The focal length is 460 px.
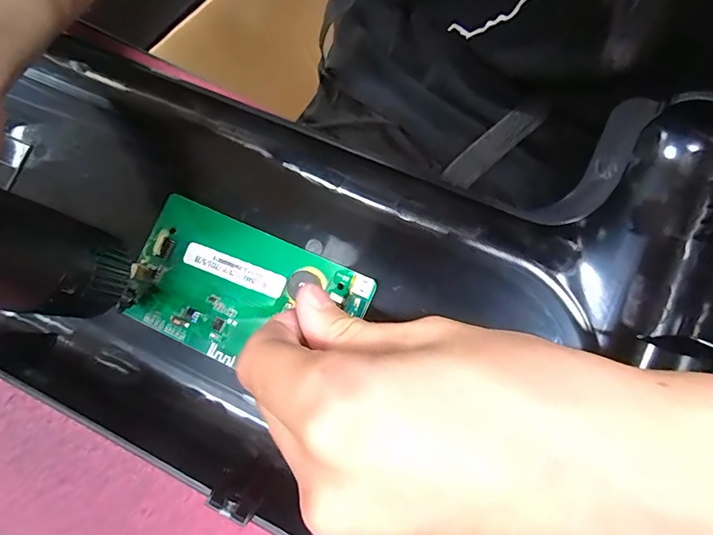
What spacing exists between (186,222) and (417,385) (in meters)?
0.152

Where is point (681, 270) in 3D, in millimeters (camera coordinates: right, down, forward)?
(125, 1, 176)

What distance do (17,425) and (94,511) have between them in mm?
57

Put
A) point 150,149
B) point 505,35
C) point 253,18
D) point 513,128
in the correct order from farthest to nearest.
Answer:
point 253,18 → point 513,128 → point 505,35 → point 150,149

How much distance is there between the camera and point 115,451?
0.210m

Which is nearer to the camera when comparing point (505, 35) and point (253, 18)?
point (505, 35)

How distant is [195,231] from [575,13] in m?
0.266

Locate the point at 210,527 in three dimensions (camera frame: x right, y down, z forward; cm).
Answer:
(-6.3, 11.3, 19.9)

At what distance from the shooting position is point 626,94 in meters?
0.288

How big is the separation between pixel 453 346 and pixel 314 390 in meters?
0.038

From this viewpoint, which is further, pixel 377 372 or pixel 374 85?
pixel 374 85

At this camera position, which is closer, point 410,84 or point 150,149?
point 150,149

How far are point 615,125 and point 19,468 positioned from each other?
0.998 feet

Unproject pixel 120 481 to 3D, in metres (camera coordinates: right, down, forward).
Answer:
(-0.107, 0.097, 0.208)

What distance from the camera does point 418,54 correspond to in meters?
0.387

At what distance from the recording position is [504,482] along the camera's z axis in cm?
9.9

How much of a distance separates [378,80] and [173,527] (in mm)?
362

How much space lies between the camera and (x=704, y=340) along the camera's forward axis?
0.153m

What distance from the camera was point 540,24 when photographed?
0.998 feet

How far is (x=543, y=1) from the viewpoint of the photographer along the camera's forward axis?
297mm

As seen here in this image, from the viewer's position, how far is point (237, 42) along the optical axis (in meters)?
0.544

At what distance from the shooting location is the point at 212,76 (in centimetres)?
54.2

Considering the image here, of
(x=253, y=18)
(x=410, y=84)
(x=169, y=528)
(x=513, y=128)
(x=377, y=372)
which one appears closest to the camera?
(x=377, y=372)
